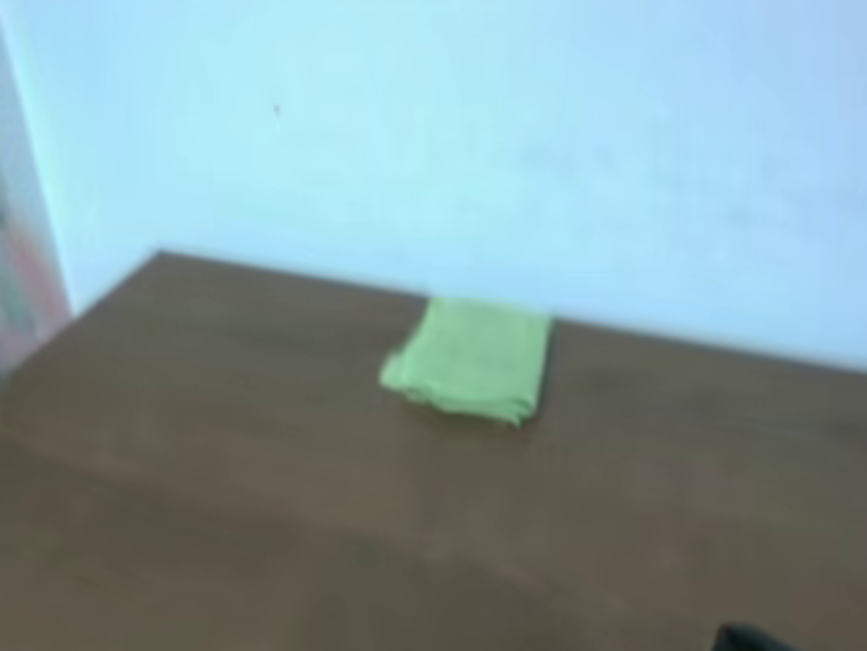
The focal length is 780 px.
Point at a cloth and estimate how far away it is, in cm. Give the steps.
Location: (464, 368)
Opposite edges: (406, 345), (540, 370)
Apparent size = √((540 - 406)² + (370 - 345)²) = 136 px
True size ≈ 12.2 cm
Depth = focal length · true size / apparent size = 780 · 12.2 / 136 = 70.0 cm
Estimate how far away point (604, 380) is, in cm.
70.9
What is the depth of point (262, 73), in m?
0.804
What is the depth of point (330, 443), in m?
0.648
